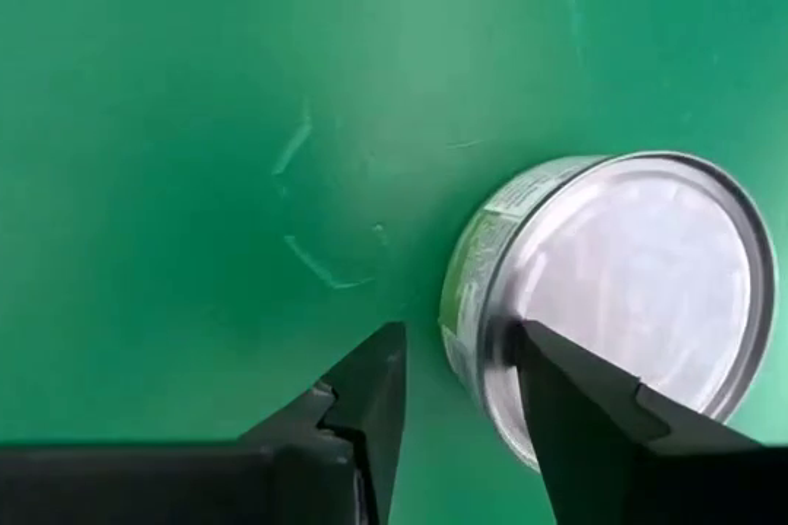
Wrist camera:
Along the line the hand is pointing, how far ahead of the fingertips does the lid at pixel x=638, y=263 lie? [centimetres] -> 1.1cm
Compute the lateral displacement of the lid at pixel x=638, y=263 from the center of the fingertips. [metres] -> 0.041m to the right
